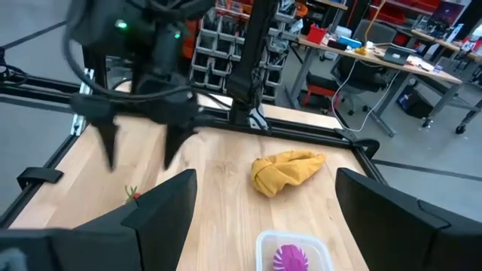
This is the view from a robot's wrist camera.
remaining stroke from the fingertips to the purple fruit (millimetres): 186
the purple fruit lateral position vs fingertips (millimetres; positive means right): 63
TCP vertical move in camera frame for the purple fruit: down
